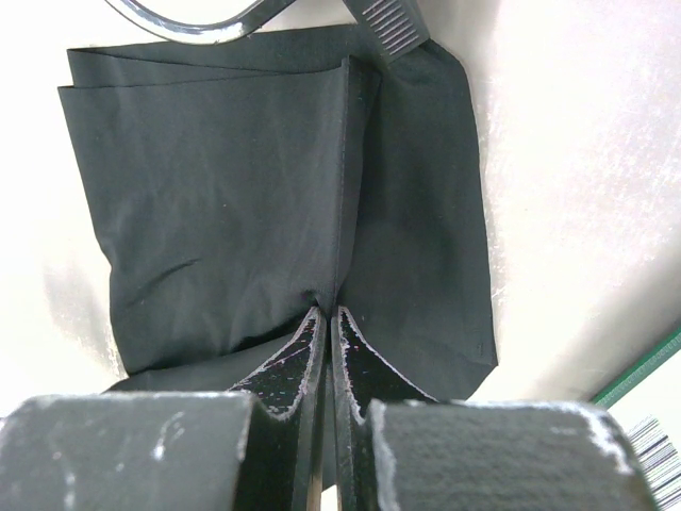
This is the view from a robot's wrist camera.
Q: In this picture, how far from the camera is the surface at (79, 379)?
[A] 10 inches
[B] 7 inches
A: A
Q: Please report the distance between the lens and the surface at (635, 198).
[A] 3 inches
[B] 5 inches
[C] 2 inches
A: B
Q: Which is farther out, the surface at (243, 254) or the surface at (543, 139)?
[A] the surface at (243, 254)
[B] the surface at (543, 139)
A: A
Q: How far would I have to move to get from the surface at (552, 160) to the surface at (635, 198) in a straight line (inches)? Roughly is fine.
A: 1 inch.
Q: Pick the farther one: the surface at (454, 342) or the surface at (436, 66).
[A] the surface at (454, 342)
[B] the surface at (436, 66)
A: A
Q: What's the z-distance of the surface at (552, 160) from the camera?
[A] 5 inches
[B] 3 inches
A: A
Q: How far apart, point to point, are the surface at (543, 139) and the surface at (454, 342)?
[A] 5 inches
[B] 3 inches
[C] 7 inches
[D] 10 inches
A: B
